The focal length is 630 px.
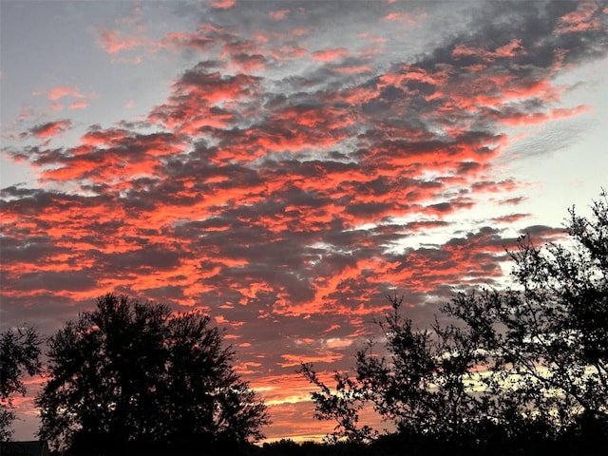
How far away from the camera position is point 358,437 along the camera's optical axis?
20.0m

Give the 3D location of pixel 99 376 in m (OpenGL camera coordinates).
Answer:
(-15.89, -11.54, -48.50)

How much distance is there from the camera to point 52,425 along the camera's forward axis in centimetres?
4766

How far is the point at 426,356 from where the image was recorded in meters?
19.8

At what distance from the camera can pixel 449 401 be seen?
18891 millimetres

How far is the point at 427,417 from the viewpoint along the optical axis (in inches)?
740

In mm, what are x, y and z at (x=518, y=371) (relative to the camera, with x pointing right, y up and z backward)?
(6603, -4436, -19266)

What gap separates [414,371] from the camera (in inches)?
773

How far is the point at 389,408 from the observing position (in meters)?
19.6

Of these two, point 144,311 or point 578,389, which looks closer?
point 578,389

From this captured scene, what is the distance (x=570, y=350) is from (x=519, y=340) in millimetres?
1498

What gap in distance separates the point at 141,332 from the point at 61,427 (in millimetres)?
9111

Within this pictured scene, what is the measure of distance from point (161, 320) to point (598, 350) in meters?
40.3

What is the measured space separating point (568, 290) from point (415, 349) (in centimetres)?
512

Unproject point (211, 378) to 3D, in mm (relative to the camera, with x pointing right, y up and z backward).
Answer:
(-7572, -12309, -51094)

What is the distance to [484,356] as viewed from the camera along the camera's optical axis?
19.9m

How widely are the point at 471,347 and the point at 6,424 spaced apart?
28308 mm

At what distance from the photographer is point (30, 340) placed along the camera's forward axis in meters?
35.8

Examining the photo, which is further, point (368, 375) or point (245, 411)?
point (245, 411)

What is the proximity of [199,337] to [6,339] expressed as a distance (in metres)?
19.2
